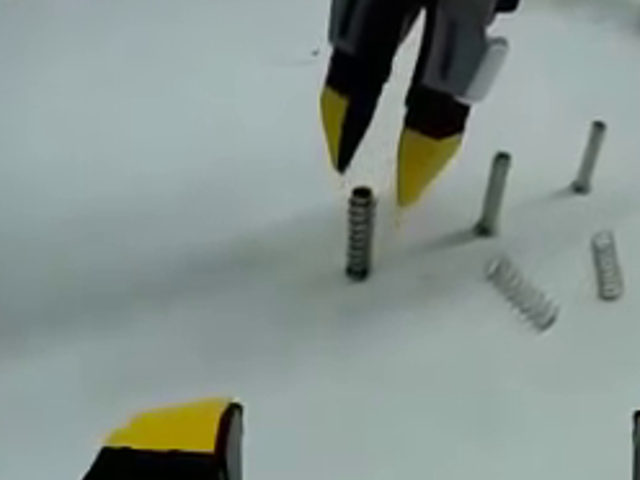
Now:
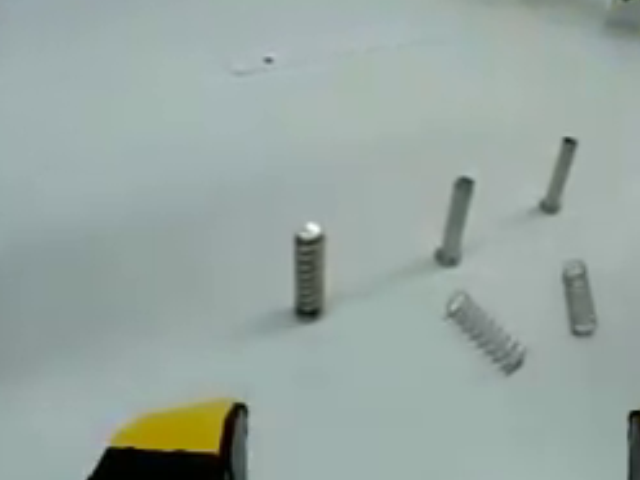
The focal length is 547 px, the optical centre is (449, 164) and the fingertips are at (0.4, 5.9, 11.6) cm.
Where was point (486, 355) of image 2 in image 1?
[521, 314]
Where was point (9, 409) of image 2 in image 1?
[56, 367]
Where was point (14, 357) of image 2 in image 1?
[64, 319]
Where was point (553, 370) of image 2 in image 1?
[582, 331]
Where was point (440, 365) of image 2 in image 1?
[476, 325]
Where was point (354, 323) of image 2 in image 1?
[399, 284]
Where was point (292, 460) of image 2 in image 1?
[327, 421]
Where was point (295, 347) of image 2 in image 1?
[342, 305]
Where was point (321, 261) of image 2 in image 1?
[372, 223]
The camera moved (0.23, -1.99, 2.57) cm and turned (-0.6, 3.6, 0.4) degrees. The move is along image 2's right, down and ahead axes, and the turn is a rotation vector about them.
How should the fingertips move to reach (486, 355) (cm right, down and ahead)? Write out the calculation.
Same point in image 1: (521, 314)
Lens distortion: too large to triangulate
Depth: about 27.6 cm
Right of the camera: about 2.0 cm
Down from the camera: about 10.1 cm
Offset = (right, down, depth) - fingertips = (2.0, 10.1, 27.6) - (0.4, 5.9, 11.6) = (1.6, 4.2, 16.0) cm
If I closed now, would that point be between the fingertips? no
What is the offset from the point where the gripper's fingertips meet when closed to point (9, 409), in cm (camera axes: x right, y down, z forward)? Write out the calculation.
Same point in image 1: (56, 367)
Lens distortion: too large to triangulate
Depth: about 18.1 cm
Right of the camera: about -21.4 cm
Down from the camera: about 11.9 cm
Offset = (right, down, depth) - fingertips = (-21.4, 11.9, 18.1) - (0.4, 5.9, 11.6) = (-21.8, 6.0, 6.5) cm
If I closed now, would that point be between the fingertips? no
